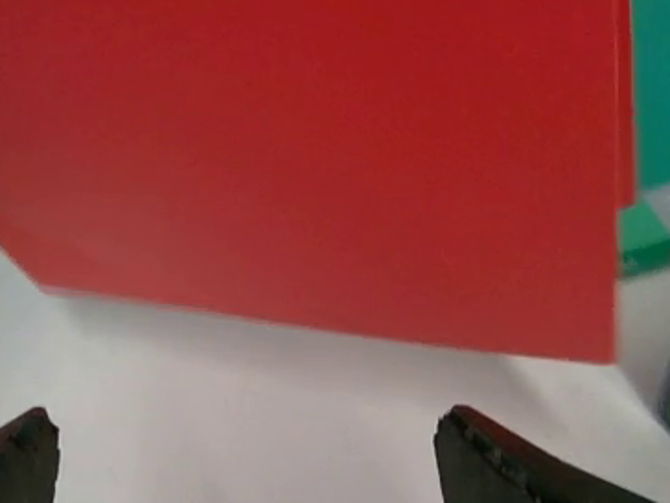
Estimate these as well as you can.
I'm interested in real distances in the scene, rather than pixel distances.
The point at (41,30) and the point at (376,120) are 11.1 centimeters apart.
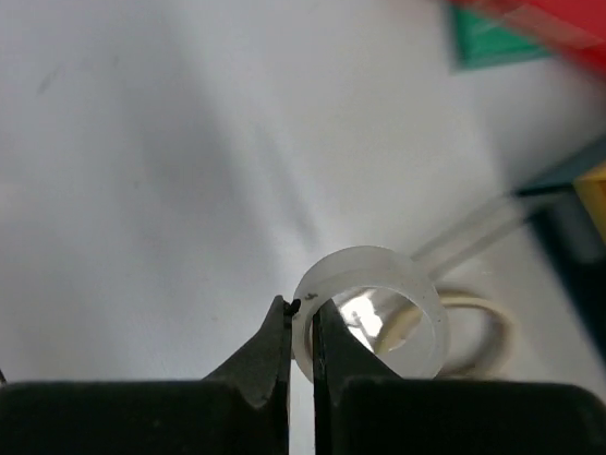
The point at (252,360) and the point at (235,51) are 29.1 centimeters apart.
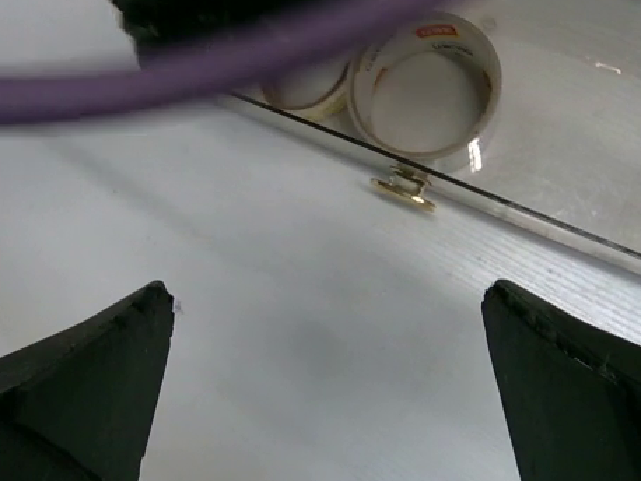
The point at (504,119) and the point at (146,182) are 24.3 centimeters apart.
